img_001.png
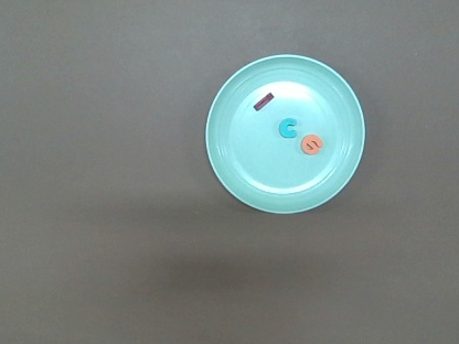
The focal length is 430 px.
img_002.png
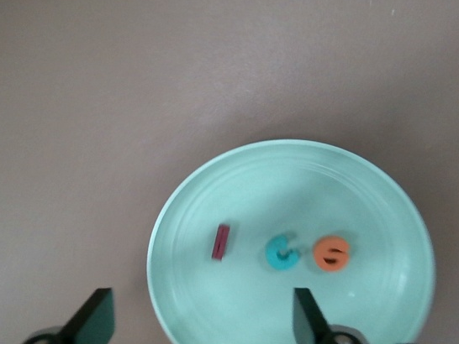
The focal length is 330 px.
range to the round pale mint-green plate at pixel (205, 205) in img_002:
238 mm
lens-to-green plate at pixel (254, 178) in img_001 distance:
560 mm
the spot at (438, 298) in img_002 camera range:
247 mm
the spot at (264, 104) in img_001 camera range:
546 mm
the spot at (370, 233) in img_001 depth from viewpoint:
573 mm
